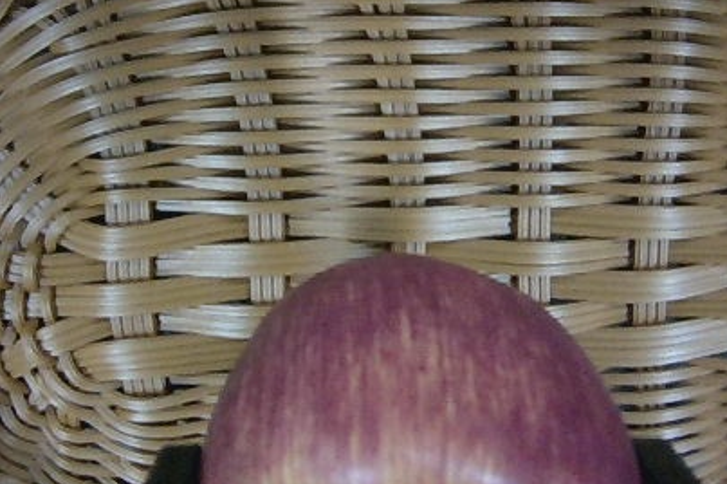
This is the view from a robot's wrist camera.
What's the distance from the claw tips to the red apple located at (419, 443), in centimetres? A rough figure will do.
4cm in a straight line.
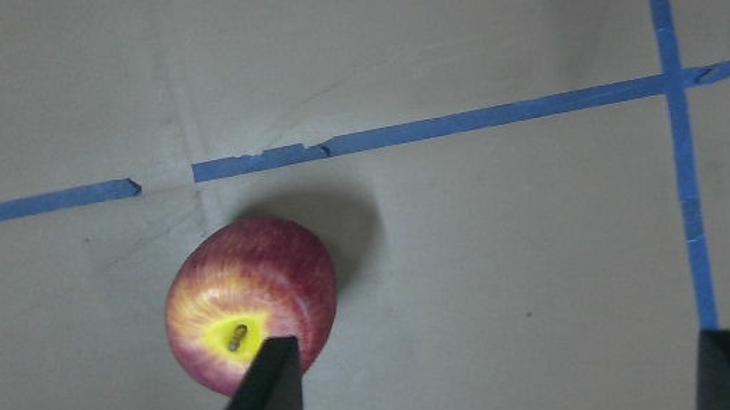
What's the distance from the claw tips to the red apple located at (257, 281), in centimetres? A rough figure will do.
15cm in a straight line.
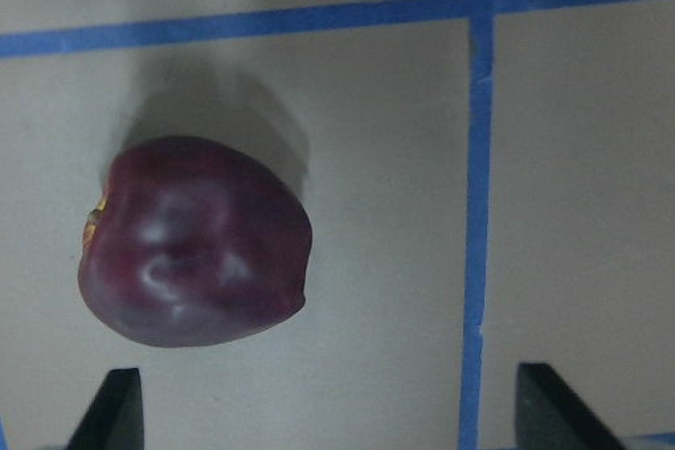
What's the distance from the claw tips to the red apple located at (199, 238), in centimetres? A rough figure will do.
7cm in a straight line.
